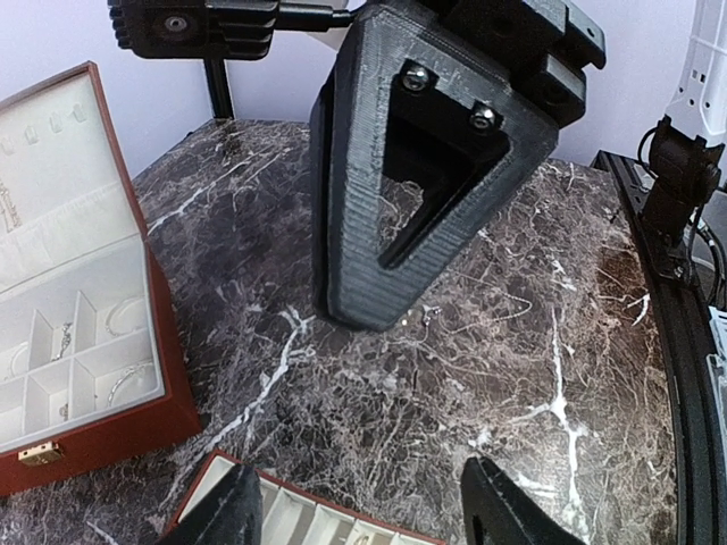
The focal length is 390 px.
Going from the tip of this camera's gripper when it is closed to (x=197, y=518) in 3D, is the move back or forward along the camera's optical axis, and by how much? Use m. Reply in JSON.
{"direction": "back", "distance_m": 0.031}

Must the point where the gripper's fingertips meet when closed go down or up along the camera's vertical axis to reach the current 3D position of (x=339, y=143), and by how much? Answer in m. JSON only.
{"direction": "up", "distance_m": 0.087}

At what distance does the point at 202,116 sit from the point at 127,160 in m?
0.215

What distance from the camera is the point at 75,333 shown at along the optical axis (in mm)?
275

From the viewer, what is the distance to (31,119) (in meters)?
0.242

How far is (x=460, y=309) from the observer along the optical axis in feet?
1.086

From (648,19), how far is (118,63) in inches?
31.80

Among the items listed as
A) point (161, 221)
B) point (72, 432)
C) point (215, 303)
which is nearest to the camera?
point (72, 432)

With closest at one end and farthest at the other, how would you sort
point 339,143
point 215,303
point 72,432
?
point 339,143 < point 72,432 < point 215,303

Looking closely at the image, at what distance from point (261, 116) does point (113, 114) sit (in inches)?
12.51

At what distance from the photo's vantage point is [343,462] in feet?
0.789

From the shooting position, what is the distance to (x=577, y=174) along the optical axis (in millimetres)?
493

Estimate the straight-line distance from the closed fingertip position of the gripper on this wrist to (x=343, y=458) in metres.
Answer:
0.166

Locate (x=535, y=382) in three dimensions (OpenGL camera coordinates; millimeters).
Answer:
(142, -84, -275)

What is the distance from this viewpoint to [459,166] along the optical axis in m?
0.118

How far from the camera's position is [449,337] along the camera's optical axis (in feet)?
1.017

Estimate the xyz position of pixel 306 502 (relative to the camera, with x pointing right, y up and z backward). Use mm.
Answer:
(-29, -137, -206)

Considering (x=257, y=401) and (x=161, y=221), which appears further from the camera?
(x=161, y=221)

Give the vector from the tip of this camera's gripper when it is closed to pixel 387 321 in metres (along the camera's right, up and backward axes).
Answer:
(0.006, 0.042, -0.006)

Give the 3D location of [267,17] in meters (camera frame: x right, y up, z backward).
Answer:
(-0.026, 0.077, -0.097)

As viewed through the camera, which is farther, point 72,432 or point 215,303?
point 215,303

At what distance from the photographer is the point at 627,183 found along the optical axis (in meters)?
0.478

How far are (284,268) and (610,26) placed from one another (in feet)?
1.914

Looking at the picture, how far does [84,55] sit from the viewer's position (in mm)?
398

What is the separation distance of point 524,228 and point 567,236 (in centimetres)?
5.3

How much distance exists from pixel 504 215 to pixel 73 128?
454 mm

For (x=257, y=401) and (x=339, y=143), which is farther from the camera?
(x=257, y=401)
